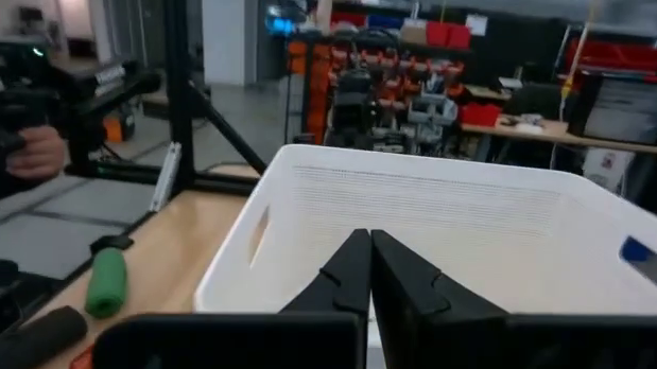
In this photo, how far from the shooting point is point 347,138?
21.02 inches

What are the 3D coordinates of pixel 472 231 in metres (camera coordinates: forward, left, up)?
(0.438, -0.186, -0.061)

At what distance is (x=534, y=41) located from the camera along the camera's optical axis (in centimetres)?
346.0

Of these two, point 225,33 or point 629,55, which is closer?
point 629,55

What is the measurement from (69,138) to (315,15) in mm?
2092

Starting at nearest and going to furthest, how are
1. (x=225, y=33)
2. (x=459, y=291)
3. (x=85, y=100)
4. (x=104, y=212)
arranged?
(x=459, y=291) < (x=85, y=100) < (x=104, y=212) < (x=225, y=33)

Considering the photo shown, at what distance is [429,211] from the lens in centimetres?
43.2

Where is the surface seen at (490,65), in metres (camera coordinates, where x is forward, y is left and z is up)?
(3.569, -1.710, 1.256)

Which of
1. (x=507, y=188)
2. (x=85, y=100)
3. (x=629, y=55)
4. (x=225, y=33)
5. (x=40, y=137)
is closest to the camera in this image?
(x=507, y=188)

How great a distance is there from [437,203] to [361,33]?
1851mm

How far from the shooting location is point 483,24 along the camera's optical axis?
3460 millimetres

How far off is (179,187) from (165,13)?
338 mm

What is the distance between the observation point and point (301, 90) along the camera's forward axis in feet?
7.927

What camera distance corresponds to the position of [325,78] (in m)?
2.274

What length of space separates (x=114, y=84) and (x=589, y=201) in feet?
2.984

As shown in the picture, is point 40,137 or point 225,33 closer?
point 40,137

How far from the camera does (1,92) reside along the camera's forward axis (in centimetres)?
57.7

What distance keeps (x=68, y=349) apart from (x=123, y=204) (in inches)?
84.03

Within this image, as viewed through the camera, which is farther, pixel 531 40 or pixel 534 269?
pixel 531 40

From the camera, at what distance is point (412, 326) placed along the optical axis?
0.204 feet

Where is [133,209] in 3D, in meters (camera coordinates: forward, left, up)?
(2.174, 1.230, -0.157)

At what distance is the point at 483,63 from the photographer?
3.571m

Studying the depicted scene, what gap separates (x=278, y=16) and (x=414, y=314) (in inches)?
194.52
